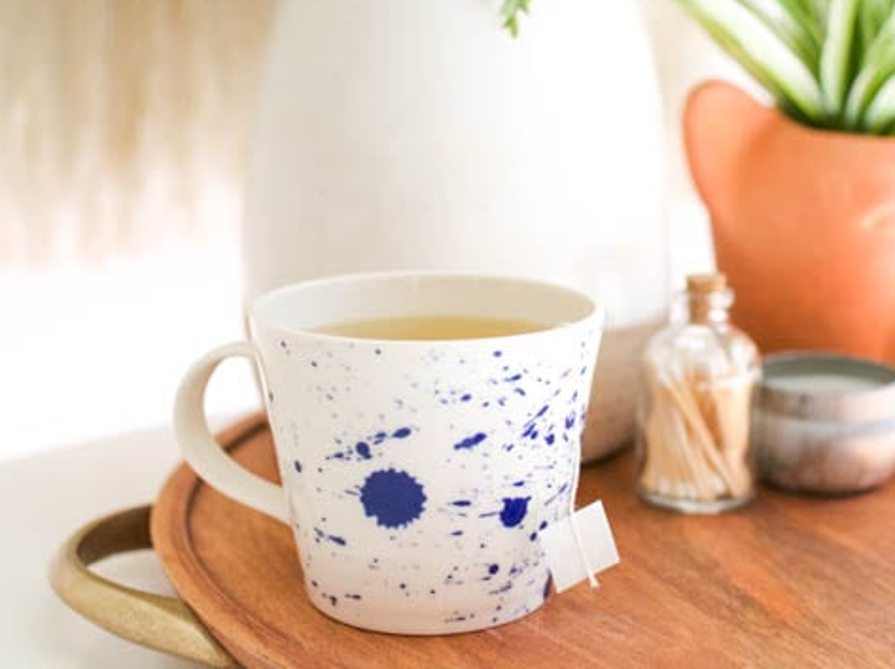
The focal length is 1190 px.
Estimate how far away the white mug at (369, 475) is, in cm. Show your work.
Opposite edges: (173, 425), (585, 425)
Physical size ≈ 13.3 cm
Size in the image = 585 - 173 = 412 px
Depth = focal length * physical size / size in the image = 1190 * 13.3 / 412 = 38.4 cm
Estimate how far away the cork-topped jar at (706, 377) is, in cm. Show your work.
Opposite edges: (709, 272), (694, 513)
Physical size ≈ 10.5 cm
Size in the image = sqrt((709 - 694)^2 + (513 - 272)^2) = 241 px
Depth = focal length * physical size / size in the image = 1190 * 10.5 / 241 = 51.8 cm
